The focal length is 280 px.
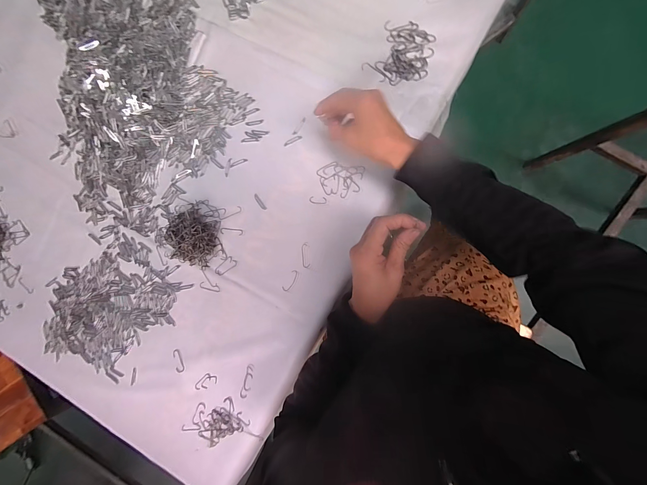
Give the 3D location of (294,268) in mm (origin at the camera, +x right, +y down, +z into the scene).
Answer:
(-51, 45, 484)

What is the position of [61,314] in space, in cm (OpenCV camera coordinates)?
(-51.4, 14.2, 54.8)

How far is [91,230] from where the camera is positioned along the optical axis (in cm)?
53.6

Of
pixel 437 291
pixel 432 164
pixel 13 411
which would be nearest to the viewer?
pixel 432 164

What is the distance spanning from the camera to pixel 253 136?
48.9cm

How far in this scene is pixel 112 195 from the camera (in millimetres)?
533

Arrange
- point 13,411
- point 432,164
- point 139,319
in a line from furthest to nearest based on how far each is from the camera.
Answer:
point 13,411 → point 139,319 → point 432,164

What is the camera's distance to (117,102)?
497 mm

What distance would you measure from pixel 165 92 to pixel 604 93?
1535mm

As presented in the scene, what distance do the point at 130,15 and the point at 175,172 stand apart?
297mm

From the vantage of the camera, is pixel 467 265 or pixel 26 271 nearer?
pixel 467 265

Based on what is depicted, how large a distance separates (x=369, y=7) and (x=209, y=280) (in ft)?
1.747

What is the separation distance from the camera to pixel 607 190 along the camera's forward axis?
3.545 ft

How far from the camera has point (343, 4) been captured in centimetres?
46.0

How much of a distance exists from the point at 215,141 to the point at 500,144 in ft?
3.885

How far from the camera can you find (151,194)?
1.711ft

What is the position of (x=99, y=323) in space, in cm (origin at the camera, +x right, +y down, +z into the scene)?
(-43.2, 15.7, 54.1)

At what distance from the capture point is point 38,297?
0.557 metres

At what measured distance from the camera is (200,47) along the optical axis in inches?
19.59

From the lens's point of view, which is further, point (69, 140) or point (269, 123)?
point (69, 140)

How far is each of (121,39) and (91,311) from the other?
510 millimetres

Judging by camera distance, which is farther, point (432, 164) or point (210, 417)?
point (210, 417)

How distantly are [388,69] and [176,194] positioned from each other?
0.427m
